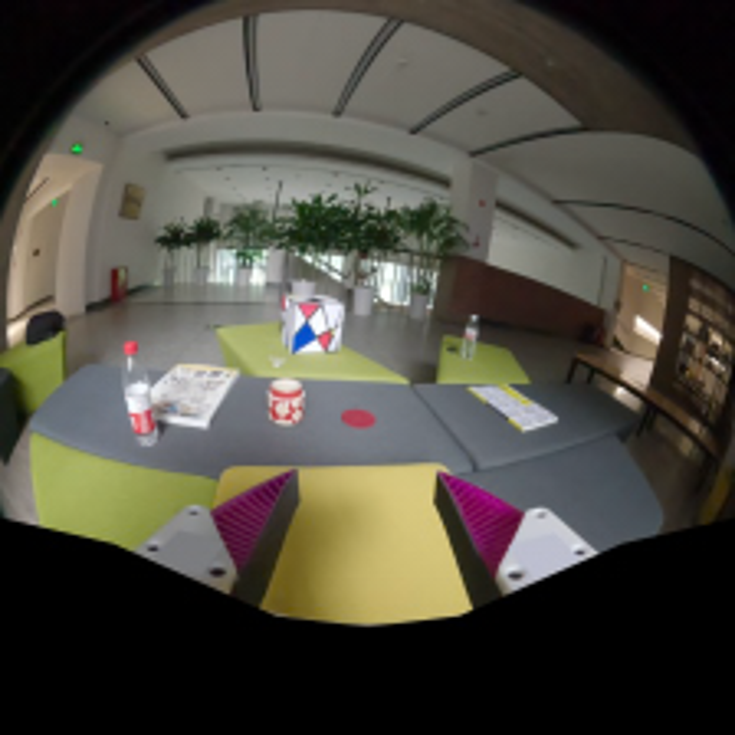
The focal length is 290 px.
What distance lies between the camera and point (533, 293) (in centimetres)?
531.1

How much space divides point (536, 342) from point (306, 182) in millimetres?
6909

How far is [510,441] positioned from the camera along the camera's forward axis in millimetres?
732

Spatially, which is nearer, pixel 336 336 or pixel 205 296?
pixel 336 336

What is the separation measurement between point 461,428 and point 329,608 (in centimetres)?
61.7

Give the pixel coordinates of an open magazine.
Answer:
(198,392)

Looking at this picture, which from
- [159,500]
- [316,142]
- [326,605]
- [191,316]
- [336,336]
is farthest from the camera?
[316,142]

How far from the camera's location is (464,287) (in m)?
4.68

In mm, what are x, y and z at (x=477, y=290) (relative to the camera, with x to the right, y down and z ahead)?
(1964, -1367, 4776)

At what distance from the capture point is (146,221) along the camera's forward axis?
12.877ft

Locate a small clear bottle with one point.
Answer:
(470, 336)

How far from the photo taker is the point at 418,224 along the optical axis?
3.90m

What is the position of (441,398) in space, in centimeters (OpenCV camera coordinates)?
(24.9, 10.9, 95.0)

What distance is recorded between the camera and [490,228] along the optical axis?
431.5cm

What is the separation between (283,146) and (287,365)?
18.871ft

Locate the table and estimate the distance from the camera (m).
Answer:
(362, 454), 0.612 m

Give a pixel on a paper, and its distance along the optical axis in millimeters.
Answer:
(513, 408), 909 millimeters

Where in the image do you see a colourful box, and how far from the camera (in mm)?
[313, 323], 1112 mm

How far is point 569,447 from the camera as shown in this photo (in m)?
0.73

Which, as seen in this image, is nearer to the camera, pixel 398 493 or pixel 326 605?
pixel 326 605

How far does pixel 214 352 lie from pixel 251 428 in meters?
1.75

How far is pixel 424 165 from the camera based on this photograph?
4.59 meters
